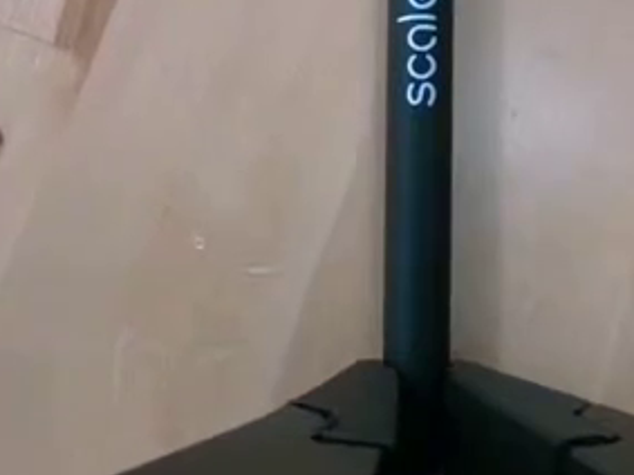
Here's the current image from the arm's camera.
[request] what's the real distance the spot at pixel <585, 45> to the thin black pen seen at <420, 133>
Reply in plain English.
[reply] The spot at pixel <585, 45> and the thin black pen seen at <420, 133> are 3 centimetres apart.
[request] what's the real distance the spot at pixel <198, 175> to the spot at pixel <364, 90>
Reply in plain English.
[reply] The spot at pixel <198, 175> and the spot at pixel <364, 90> are 3 centimetres apart.
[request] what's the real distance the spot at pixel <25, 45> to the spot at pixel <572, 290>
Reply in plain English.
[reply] The spot at pixel <25, 45> and the spot at pixel <572, 290> are 9 centimetres apart.
